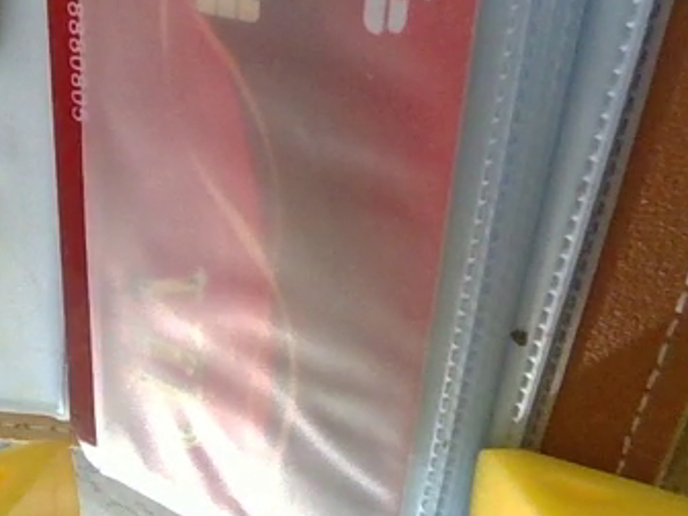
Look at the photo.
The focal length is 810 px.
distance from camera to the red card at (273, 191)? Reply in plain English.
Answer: 8.8 cm, roughly.
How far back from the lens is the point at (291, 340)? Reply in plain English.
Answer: That's 9.4 cm.
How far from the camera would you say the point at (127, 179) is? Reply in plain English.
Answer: Somewhere near 9.6 cm.
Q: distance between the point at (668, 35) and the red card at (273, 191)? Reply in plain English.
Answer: Best guess: 4.2 cm.
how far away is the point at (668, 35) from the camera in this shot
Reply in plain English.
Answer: That's 7.3 cm.
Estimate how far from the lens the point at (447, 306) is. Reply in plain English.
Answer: Estimated at 8.4 cm.
